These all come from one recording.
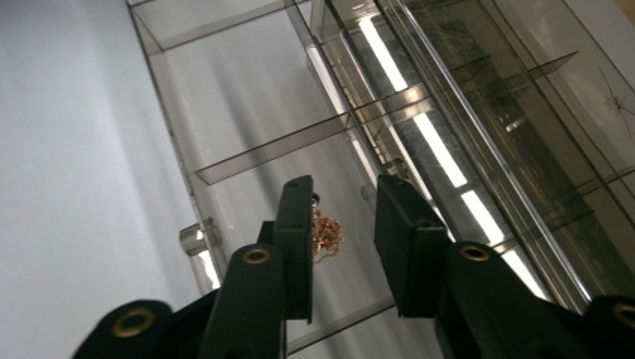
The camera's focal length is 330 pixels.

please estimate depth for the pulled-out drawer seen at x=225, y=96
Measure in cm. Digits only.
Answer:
22.3
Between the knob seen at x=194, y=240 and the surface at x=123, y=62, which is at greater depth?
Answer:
surface at x=123, y=62
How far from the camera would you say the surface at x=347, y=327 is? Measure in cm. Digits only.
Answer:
18.5
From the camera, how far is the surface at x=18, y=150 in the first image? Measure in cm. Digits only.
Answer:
20.0
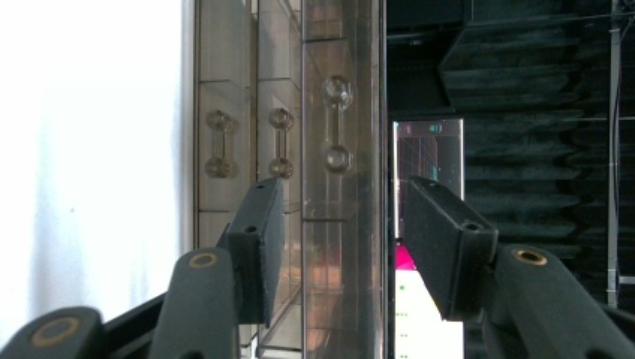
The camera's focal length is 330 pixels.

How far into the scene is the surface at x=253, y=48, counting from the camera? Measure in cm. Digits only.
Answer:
17.1
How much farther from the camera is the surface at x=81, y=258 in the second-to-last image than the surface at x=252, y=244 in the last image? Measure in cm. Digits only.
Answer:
11.3
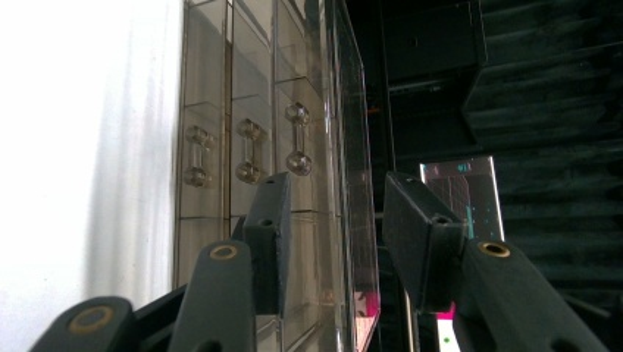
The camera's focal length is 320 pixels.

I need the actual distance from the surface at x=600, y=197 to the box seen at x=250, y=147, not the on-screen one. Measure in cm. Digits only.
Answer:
204.0
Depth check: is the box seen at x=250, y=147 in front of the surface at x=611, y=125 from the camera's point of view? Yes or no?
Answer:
yes
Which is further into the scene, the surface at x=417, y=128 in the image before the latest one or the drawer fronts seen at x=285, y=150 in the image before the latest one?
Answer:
surface at x=417, y=128 in the image before the latest one
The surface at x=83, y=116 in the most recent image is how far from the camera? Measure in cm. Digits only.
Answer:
14.5
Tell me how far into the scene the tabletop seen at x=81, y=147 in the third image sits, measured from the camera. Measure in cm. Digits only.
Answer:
14.3
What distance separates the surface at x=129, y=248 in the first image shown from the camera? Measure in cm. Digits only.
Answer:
18.8
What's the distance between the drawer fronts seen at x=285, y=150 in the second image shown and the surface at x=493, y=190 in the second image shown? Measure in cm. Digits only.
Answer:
191.5
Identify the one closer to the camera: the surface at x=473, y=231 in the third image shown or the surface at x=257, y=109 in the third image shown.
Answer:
surface at x=257, y=109 in the third image shown
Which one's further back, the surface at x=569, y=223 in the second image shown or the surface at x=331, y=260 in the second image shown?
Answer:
surface at x=569, y=223 in the second image shown
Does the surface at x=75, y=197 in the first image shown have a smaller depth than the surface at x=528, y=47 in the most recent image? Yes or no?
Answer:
yes
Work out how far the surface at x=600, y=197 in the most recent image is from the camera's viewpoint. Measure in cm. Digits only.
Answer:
158.2
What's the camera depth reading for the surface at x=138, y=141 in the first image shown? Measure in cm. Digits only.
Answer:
20.8
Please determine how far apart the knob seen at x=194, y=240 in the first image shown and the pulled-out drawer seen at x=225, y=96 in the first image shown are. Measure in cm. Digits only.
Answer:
14.7
